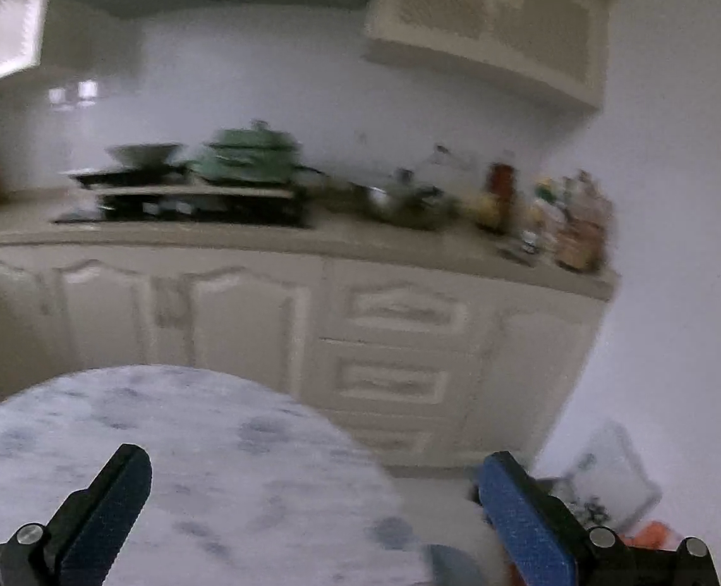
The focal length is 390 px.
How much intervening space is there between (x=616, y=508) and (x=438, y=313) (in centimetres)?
66.3

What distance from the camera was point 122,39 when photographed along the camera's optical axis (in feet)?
3.434

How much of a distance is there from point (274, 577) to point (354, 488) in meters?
0.090

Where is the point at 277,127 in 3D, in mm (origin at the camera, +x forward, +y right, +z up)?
(1249, -262, 561)

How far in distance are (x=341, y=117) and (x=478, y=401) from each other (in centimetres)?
99.2

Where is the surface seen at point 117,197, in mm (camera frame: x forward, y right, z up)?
(865, -603, 260)

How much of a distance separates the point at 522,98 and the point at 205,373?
140.9 cm

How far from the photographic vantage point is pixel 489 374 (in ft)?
3.524

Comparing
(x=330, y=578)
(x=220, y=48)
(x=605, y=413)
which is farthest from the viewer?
(x=220, y=48)

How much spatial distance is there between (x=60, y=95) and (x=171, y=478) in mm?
1587

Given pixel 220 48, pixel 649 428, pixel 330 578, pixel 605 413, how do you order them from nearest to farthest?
pixel 330 578, pixel 649 428, pixel 605 413, pixel 220 48

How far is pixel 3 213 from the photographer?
35.40 inches

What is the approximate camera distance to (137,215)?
85.8 centimetres

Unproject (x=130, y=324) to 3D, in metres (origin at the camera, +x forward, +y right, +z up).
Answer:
(0.911, -0.589, -0.071)

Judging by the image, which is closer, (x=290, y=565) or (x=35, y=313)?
(x=290, y=565)

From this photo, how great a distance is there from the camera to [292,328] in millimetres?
963

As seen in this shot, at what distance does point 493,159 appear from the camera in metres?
1.345

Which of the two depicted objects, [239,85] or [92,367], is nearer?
[92,367]

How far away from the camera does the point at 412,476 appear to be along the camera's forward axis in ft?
3.598

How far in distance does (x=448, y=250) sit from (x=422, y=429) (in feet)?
1.762

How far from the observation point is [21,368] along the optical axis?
91.3 cm

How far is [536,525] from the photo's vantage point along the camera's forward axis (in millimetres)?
75
